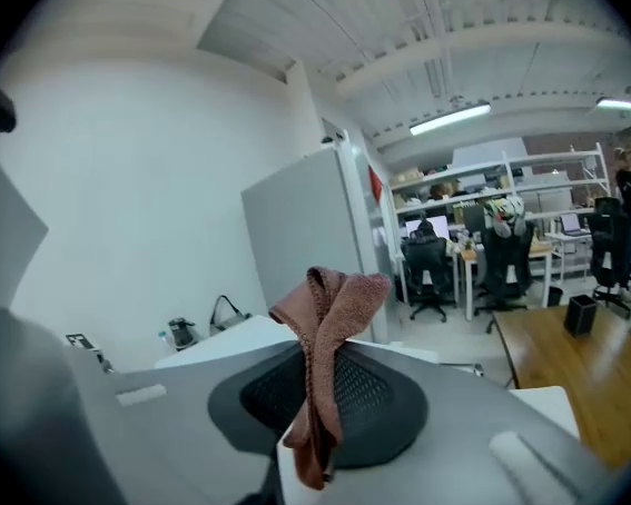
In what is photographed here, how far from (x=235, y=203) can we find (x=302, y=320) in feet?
3.08

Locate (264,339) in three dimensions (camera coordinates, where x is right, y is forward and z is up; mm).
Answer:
(-109, 323, -182)

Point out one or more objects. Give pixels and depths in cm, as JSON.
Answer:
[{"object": "cloth", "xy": [323, 356], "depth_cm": 8.7}]

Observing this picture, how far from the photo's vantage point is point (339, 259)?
57.7cm

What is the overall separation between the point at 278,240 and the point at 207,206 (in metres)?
0.43

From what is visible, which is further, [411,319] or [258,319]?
[411,319]

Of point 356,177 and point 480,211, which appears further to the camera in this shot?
point 480,211

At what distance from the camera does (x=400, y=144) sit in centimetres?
269.4

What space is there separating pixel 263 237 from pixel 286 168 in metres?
0.31

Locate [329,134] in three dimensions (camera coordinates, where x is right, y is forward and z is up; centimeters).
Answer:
(10.8, 122.8, 97.8)

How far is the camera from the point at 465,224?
1.76 metres

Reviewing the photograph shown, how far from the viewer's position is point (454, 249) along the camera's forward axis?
182.9cm

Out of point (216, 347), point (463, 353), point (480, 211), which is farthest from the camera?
point (480, 211)

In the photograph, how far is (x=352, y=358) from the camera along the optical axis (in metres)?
0.08

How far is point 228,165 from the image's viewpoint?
2.790 ft

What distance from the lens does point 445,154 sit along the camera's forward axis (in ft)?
8.05

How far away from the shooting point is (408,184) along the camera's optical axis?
8.328ft

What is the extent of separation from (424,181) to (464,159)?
149.8 centimetres
